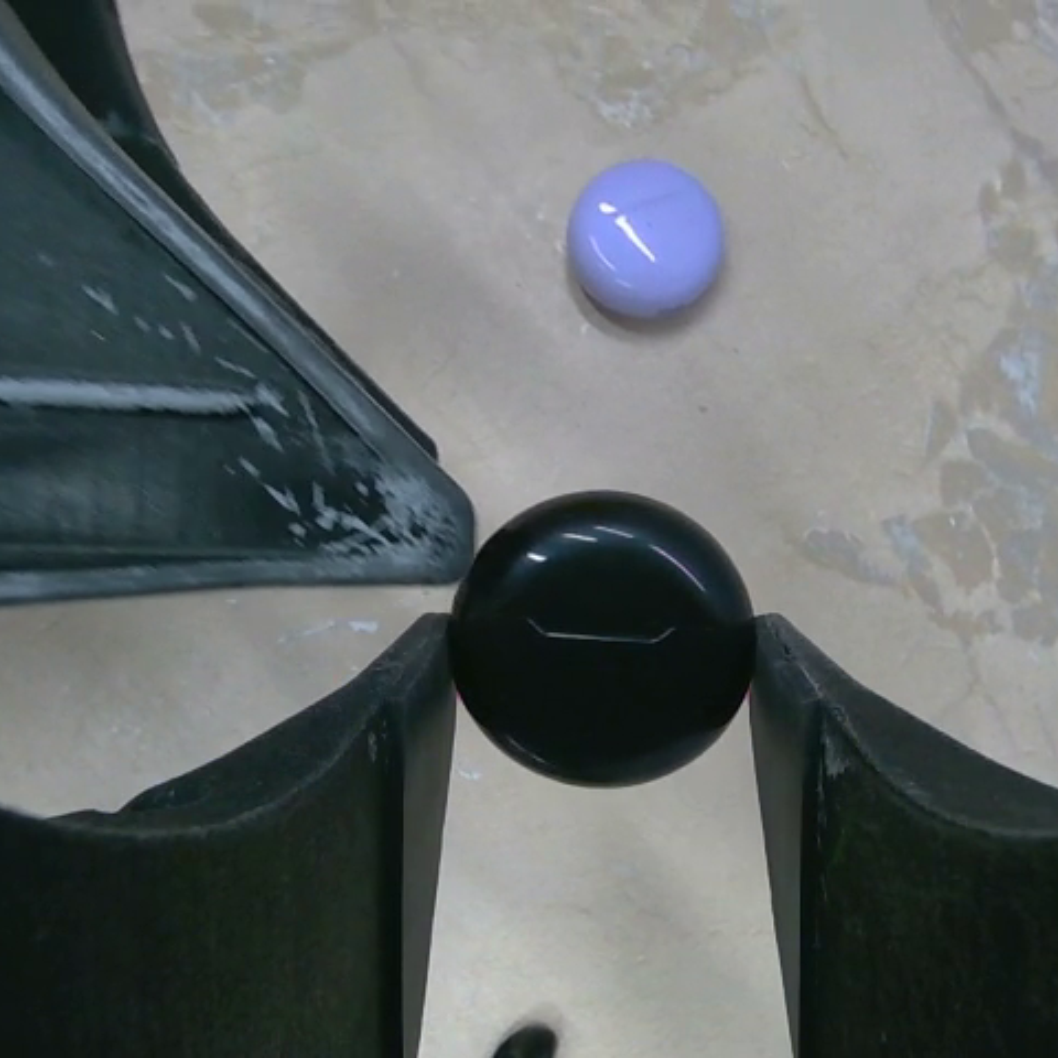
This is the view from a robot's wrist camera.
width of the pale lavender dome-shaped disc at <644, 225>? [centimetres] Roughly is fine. It's about 5 centimetres across.
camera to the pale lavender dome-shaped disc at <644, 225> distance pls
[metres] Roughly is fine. Its depth is about 0.27 metres.
